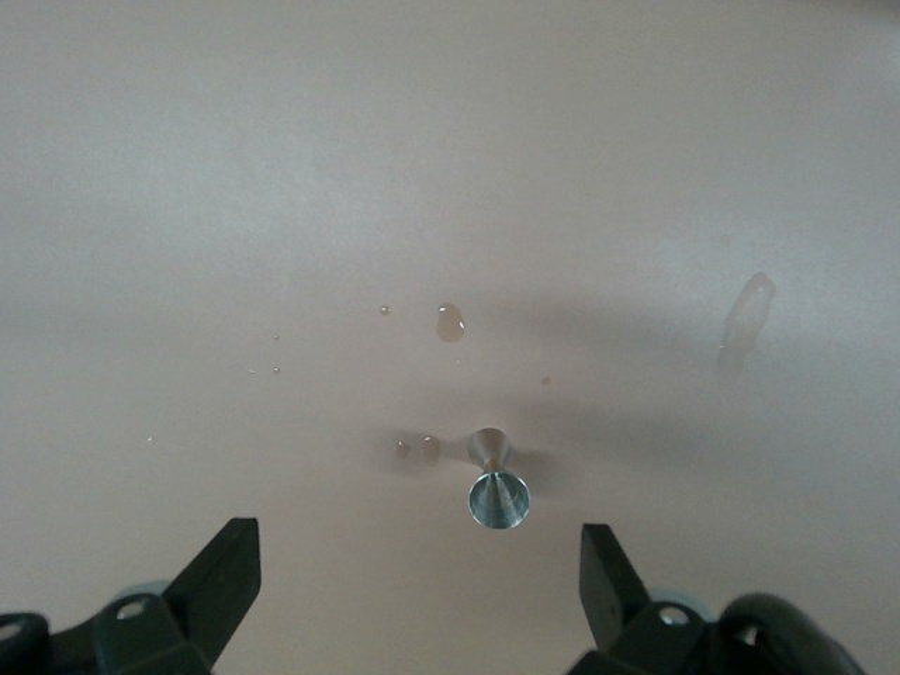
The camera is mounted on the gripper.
The horizontal offset in the image from the tool tip to the small steel hourglass jigger at 498,495 is 4.5cm to the right.
The small steel hourglass jigger at 498,495 lies ahead of the gripper tips, along the gripper axis, by 26.6cm.
